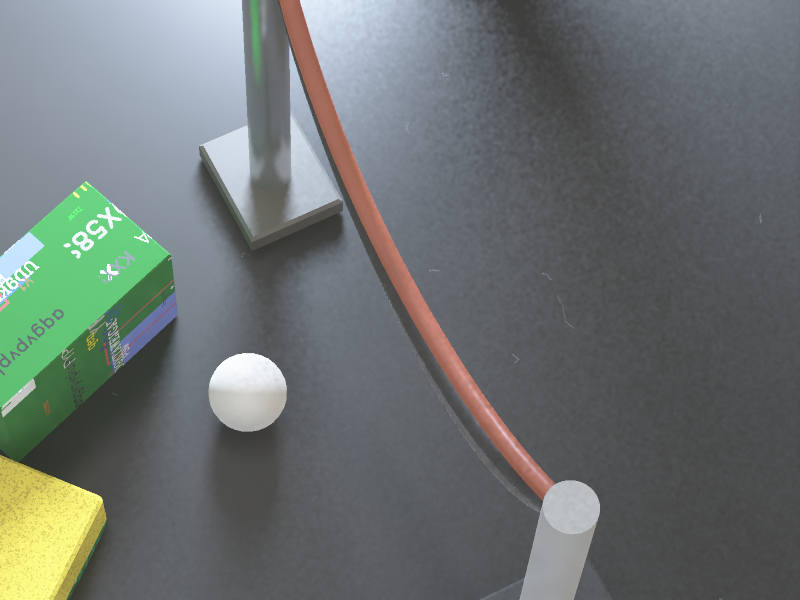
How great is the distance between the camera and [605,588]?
1.310 metres

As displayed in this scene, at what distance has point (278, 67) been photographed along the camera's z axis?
1286 millimetres

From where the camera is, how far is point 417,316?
1215 mm

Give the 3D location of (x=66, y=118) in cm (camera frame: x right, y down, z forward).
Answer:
(-19.5, -10.6, 143.8)

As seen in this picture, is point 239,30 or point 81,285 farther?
point 239,30

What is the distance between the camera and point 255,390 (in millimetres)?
1323

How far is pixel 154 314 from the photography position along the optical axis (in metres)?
1.356

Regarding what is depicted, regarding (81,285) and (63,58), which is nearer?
(81,285)

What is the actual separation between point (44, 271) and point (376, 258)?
0.189 metres

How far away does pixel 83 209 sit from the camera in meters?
1.326

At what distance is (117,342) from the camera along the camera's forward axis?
134.1cm

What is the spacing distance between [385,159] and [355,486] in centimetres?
20.4

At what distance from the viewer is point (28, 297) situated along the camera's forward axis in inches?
51.29

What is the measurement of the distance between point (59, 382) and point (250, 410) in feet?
0.338

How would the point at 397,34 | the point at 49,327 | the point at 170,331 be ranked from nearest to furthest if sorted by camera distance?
the point at 49,327
the point at 170,331
the point at 397,34

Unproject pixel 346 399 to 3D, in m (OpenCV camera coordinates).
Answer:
(-0.030, 0.055, 1.367)

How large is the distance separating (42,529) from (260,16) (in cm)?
29.3
